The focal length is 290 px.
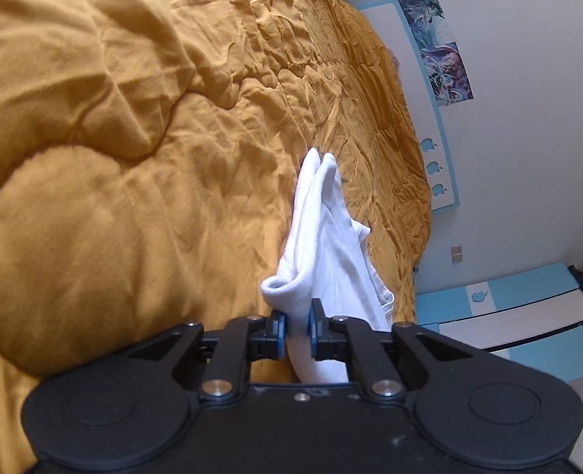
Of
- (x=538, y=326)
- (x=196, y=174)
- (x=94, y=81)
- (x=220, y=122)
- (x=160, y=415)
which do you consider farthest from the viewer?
(x=538, y=326)

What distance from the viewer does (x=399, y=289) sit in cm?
79.8

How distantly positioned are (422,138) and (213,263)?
1985 mm

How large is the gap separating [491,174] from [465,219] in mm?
428

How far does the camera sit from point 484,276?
7.210 feet

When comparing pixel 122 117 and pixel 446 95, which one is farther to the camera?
pixel 446 95

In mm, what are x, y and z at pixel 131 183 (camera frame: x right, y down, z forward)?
(-57, -19, 91)

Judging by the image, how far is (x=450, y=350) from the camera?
0.249 feet

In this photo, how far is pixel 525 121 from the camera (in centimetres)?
145.0

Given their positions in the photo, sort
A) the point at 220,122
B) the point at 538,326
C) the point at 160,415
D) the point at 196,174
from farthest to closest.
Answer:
the point at 538,326 → the point at 220,122 → the point at 196,174 → the point at 160,415

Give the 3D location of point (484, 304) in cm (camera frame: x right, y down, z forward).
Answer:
(160.1, 57.3, 197.8)

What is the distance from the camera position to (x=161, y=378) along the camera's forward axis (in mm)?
61

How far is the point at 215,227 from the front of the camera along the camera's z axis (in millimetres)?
160

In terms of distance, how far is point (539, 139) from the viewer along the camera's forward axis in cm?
146.2

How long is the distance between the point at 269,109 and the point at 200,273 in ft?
0.656

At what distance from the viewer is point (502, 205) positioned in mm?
1835

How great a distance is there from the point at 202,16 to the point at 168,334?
0.241m

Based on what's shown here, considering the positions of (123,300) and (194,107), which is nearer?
(123,300)

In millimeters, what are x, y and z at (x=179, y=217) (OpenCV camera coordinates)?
(-51, -9, 125)

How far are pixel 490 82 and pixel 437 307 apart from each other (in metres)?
1.867

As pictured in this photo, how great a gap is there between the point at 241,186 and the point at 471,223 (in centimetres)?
233.2

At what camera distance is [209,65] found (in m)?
0.172
